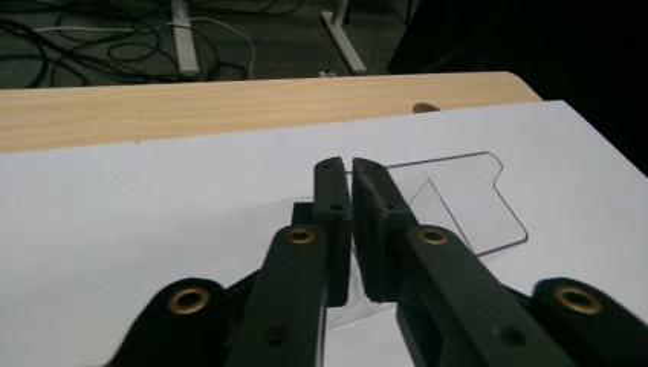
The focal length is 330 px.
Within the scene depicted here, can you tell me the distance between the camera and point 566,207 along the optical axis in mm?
365

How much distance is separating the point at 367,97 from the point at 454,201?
17.2 cm

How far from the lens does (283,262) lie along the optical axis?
0.065 metres

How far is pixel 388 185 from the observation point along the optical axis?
0.309 feet

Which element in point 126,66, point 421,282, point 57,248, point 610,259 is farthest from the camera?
point 126,66

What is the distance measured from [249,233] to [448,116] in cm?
28.6

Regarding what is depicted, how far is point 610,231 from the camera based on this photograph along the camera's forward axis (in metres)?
0.360

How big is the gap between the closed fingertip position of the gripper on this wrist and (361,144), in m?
0.233

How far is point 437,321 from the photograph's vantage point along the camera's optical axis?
0.190ft

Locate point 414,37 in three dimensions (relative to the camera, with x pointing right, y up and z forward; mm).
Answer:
(363, 570, 1292)

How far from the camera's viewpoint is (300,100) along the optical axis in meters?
0.380

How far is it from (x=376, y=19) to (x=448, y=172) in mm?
1674

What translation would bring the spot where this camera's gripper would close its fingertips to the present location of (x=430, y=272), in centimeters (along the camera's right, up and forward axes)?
(1.0, -1.0, -5.1)

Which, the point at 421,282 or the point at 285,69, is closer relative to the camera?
the point at 421,282

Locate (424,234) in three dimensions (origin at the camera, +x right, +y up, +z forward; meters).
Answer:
(0.023, -0.012, 0.075)

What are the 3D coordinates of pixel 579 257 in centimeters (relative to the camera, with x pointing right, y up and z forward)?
(25.6, -7.4, 32.6)

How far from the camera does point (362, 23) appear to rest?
170.2 centimetres

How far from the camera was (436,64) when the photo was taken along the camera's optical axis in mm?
1253

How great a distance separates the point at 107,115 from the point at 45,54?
1106 millimetres

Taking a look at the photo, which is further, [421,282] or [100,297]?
[100,297]

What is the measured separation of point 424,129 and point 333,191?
1.028 ft

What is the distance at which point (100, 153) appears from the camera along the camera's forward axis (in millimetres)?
261

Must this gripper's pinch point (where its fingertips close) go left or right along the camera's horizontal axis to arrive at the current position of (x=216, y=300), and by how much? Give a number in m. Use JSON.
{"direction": "left", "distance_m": 0.030}

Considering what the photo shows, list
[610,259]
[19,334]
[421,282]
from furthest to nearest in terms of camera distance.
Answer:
[610,259], [19,334], [421,282]

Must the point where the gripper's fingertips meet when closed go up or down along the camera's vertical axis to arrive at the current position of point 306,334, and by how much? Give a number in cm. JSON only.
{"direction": "down", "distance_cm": 1.6}

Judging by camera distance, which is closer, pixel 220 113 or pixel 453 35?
pixel 220 113

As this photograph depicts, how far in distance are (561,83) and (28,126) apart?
101.6 centimetres
